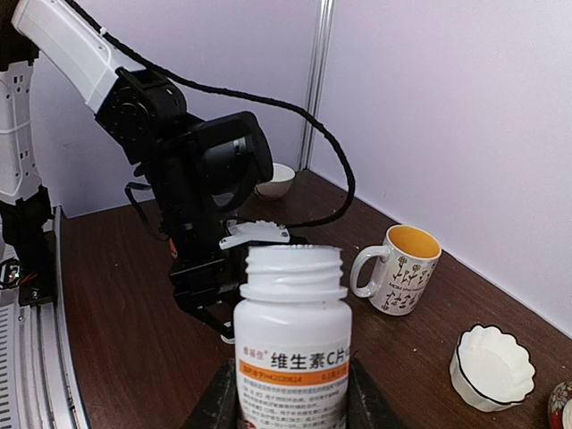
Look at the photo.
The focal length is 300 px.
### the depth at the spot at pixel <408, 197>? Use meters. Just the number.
0.703

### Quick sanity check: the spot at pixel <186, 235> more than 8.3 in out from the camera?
yep

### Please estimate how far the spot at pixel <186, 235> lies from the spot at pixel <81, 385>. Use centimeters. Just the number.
23.5

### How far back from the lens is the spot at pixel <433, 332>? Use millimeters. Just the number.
413

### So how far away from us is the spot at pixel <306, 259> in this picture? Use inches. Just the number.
2.9

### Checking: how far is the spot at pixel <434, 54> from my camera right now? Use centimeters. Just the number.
55.8

